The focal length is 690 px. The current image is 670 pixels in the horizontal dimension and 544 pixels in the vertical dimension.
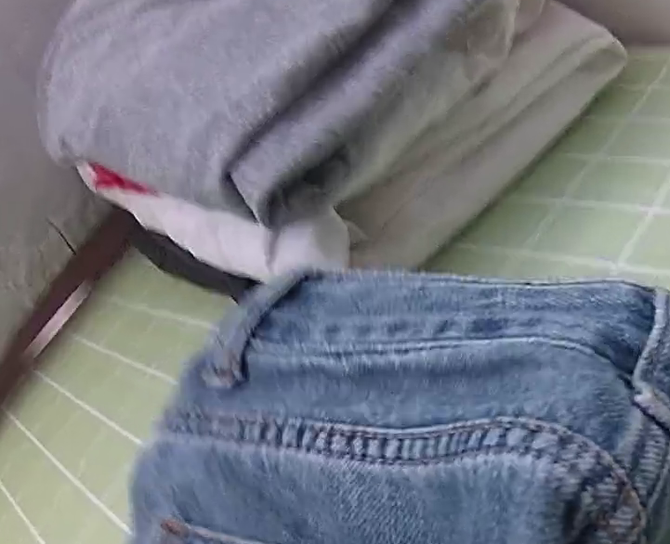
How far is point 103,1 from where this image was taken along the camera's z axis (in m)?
0.386

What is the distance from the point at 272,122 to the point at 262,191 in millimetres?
30

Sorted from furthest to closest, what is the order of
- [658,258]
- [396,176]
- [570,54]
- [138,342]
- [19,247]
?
[19,247]
[138,342]
[570,54]
[396,176]
[658,258]

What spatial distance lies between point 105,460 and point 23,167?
0.243 m

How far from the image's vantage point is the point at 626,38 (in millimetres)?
427

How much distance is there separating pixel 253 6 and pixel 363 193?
0.102 meters

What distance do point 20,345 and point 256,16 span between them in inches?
13.77

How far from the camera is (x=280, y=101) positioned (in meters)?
0.254

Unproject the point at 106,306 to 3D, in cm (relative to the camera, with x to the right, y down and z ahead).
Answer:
(-17.8, 1.9, 51.7)

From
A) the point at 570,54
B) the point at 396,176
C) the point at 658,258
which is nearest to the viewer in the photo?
the point at 658,258

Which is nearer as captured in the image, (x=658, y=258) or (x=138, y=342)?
(x=658, y=258)

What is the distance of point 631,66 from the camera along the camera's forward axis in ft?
1.287

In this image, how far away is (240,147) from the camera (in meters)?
0.250

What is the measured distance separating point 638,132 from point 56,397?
40.1cm

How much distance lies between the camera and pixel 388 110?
0.280 metres

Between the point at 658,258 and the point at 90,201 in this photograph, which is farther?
the point at 90,201

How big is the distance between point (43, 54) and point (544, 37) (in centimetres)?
35.8

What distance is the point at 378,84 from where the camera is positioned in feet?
0.839

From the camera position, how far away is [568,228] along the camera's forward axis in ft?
0.972

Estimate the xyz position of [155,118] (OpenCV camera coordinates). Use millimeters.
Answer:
(-78, -67, 285)

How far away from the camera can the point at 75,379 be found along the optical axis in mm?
456

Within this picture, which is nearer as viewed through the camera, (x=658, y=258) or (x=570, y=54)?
(x=658, y=258)

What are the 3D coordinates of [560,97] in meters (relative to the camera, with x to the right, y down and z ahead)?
(0.113, -0.096, 0.345)
